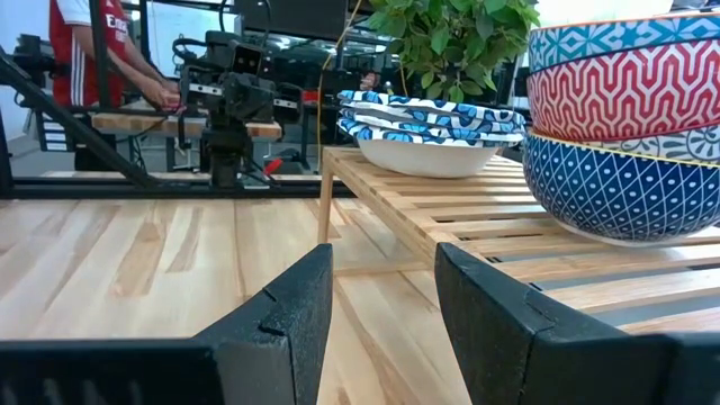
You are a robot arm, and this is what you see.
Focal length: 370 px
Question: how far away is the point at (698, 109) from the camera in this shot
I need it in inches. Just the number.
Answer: 6.6

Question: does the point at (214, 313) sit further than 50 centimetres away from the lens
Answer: No

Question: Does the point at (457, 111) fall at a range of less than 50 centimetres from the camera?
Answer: Yes

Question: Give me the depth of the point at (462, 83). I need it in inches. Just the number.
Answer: 20.9

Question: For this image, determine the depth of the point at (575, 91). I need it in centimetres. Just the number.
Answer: 19.3

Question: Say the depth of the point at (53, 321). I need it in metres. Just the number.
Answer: 0.332

